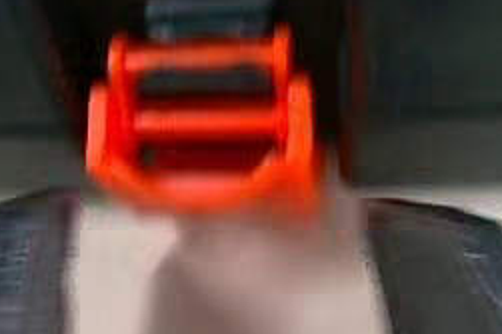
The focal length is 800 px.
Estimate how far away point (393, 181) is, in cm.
11.5
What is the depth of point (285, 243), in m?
0.127
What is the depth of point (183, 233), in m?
0.131
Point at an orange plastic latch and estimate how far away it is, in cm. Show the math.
Location: (173, 153)
Edges: (89, 120), (313, 120)
Size in the image = 313 − 89 = 224 px
True size ≈ 2.7 cm
Depth = focal length × true size / size in the image = 800 × 2.7 / 224 = 9.6 cm
